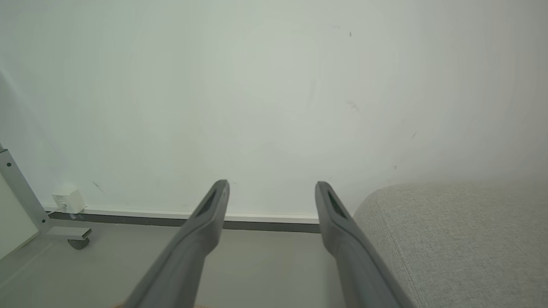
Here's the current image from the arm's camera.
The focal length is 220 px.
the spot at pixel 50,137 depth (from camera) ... 737 millimeters.
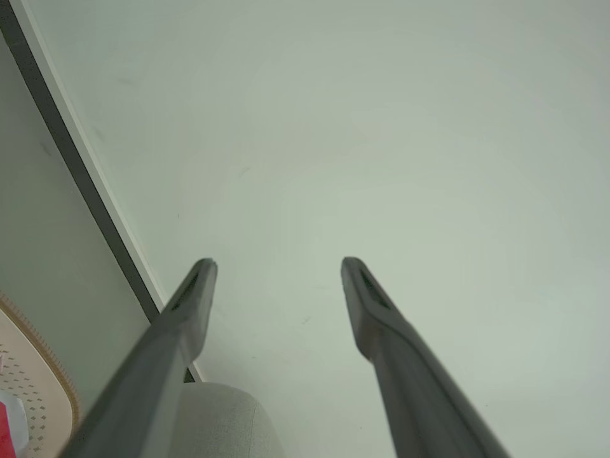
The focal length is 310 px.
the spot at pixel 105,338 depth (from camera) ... 642 millimeters.
